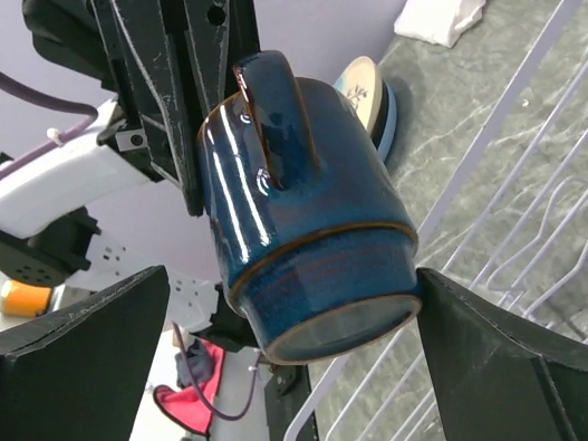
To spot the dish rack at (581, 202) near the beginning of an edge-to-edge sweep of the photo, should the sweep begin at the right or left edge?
Right.

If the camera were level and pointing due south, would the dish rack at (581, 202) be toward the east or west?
West.

